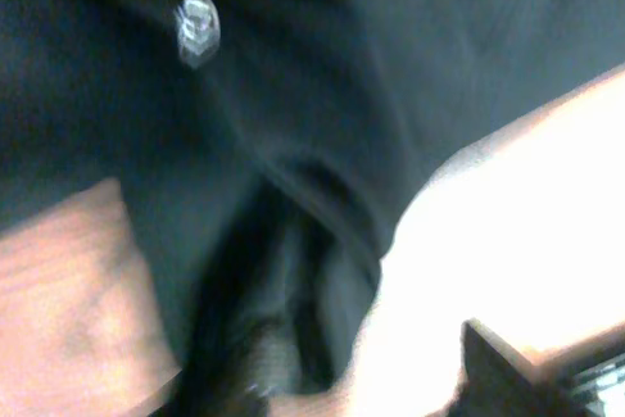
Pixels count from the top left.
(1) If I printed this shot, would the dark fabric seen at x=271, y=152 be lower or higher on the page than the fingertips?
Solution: In the shot, the dark fabric seen at x=271, y=152 appears higher than the fingertips.
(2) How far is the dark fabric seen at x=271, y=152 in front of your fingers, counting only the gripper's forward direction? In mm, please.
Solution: The along-axis distance from the fingertips to the dark fabric seen at x=271, y=152 works out to 84 mm.
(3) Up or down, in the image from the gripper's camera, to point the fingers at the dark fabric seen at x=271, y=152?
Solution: In the camera picture, the vertical way to aim at the dark fabric seen at x=271, y=152 is up.
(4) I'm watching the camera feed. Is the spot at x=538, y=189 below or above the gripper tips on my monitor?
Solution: The spot at x=538, y=189 appears above the gripper tips in the image.
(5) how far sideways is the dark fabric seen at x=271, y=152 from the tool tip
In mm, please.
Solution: Measured sideways from the fingers, the position of the dark fabric seen at x=271, y=152 is 39 mm left.
